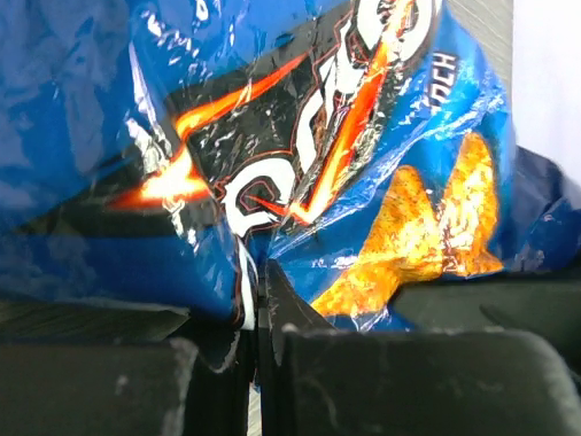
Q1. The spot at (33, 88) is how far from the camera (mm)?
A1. In this image, the depth of the spot at (33, 88) is roughly 78 millimetres.

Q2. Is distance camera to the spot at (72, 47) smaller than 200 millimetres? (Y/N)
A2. Y

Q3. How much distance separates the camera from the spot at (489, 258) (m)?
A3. The distance from the camera to the spot at (489, 258) is 0.193 metres.

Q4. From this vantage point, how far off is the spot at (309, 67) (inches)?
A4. The spot at (309, 67) lies at roughly 4.3 inches from the camera.

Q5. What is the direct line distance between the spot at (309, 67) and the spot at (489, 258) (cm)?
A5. The 3D distance between the spot at (309, 67) and the spot at (489, 258) comes to 12.7 centimetres.

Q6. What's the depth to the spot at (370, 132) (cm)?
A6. The spot at (370, 132) appears at a camera distance of 13.7 centimetres.

